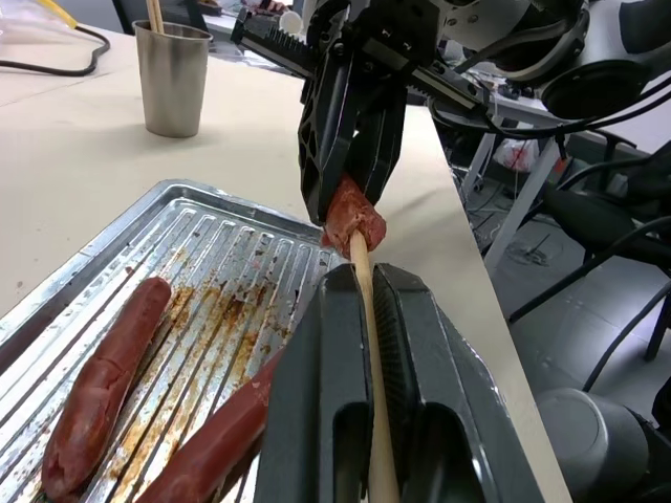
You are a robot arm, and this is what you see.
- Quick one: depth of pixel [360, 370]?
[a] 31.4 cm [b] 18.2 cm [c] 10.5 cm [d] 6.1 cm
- d
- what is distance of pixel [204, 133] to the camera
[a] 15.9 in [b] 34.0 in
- a
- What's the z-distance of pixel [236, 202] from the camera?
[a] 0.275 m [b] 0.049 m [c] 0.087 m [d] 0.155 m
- a
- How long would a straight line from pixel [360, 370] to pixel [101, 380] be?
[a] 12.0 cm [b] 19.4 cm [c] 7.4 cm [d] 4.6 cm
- a
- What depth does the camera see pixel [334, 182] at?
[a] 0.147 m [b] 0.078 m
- a
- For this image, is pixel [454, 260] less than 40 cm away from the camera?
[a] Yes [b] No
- a
